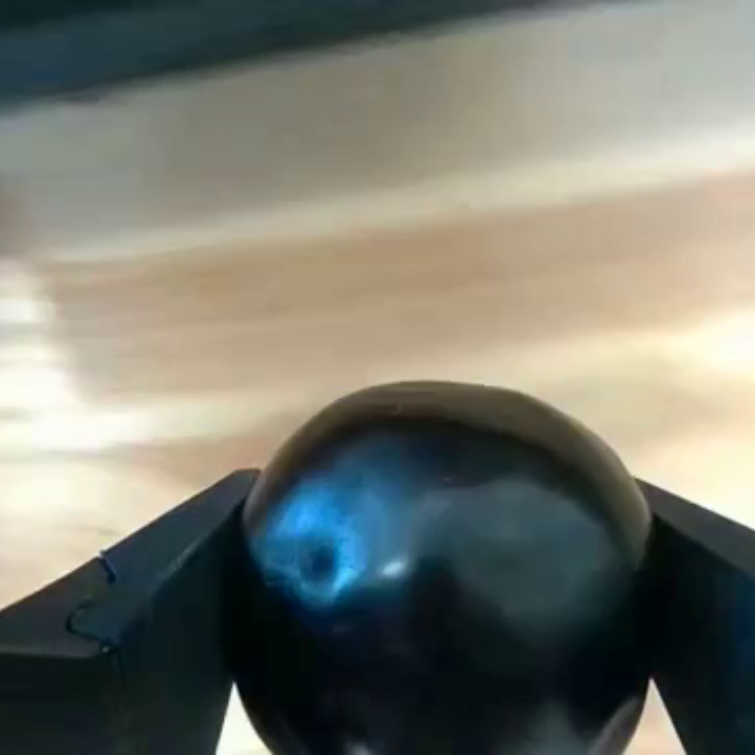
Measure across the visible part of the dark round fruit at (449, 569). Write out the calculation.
Physical size: about 4.8 cm
Edge pixels: (238, 569), (640, 569)
Apparent size = 640 - 238 = 402 px
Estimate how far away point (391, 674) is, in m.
0.073
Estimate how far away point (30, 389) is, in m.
0.126
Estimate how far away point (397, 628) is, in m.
0.073
